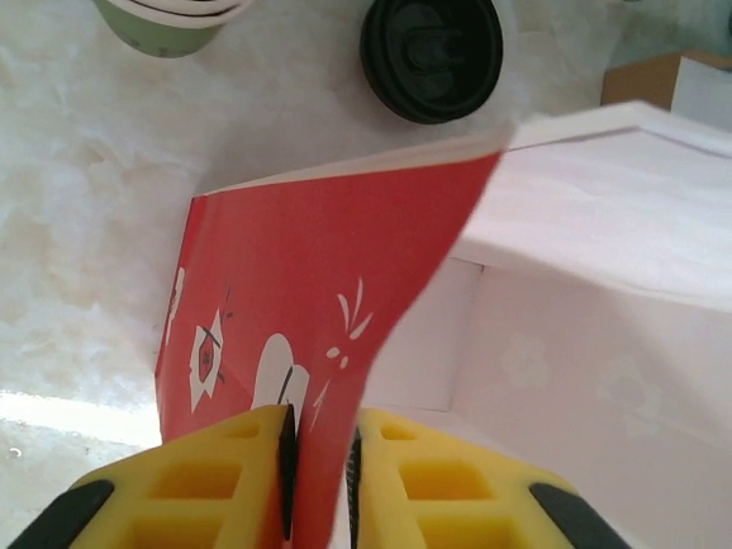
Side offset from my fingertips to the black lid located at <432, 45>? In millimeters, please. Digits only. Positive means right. 68
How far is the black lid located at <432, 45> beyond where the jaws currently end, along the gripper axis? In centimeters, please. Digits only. 26.3
